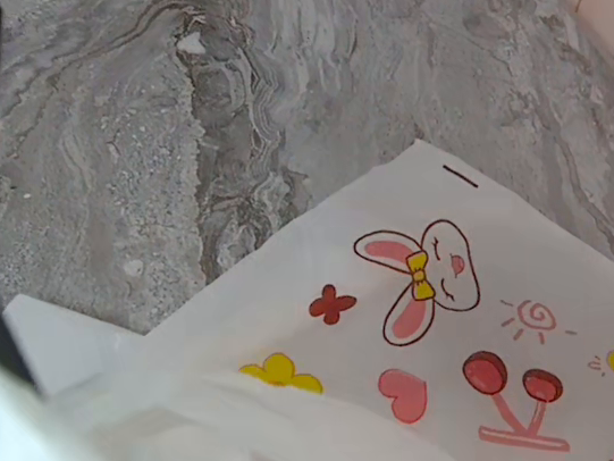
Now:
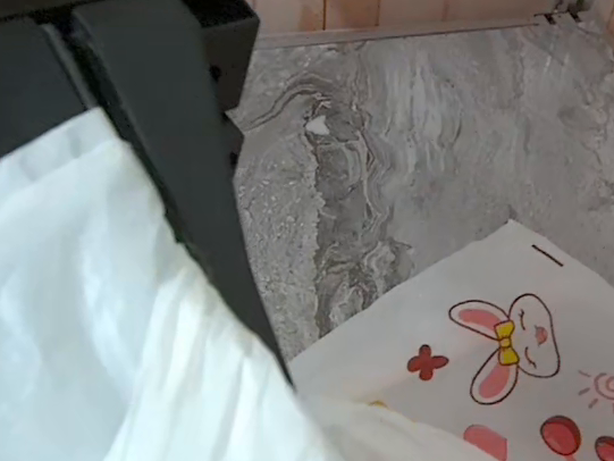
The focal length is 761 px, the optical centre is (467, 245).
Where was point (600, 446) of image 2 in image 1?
[529, 381]
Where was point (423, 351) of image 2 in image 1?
[327, 292]
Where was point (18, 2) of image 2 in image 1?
moved
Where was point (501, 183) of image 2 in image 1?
[403, 100]
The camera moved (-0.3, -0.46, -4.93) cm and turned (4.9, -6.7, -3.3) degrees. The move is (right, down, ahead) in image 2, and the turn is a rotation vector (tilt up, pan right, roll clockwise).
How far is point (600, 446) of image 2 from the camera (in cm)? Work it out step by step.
Match in image 1: (529, 381)
Lens distortion: small, but non-square pixels can throw off triangulation
Estimated depth ≈ 44.4 cm
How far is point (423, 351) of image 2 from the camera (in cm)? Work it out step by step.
Match in image 1: (327, 292)
Lens distortion: small, but non-square pixels can throw off triangulation
Estimated depth ≈ 46.5 cm
